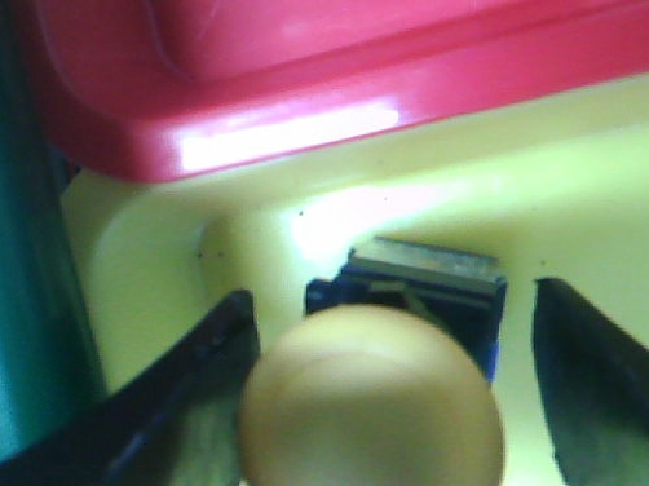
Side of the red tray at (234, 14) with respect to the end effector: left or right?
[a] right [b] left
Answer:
b
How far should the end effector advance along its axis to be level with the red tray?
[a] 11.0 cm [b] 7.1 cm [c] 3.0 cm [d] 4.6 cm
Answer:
b
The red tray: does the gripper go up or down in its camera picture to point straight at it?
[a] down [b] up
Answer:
b
